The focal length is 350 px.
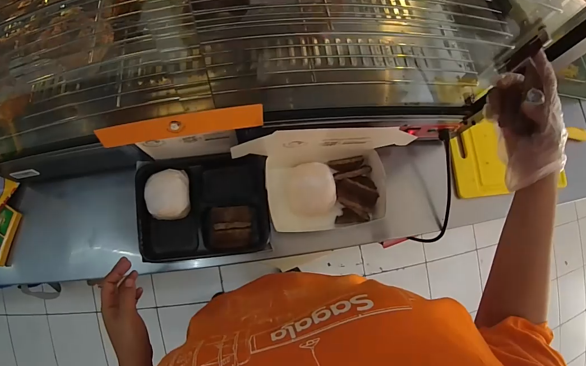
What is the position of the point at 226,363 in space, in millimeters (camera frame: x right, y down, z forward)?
(-47, 124, 212)

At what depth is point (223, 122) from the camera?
0.41 meters

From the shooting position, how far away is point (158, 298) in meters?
1.29

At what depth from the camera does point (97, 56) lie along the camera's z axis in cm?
40.3

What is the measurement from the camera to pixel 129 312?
0.36 m

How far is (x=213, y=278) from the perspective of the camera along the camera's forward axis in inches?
51.97

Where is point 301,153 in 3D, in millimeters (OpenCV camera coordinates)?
(15, -49, 574)

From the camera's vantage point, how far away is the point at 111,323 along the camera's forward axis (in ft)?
1.18

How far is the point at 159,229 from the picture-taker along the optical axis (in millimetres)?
556

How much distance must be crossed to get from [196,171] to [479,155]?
0.56 metres

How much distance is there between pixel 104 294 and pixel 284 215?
0.29m

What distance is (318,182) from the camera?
1.797 feet

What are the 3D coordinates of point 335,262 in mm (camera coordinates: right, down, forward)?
(179, 336, 1427)

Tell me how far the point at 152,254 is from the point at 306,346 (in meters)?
0.39

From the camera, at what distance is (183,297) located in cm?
130.1

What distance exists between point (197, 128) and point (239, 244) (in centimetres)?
22.1
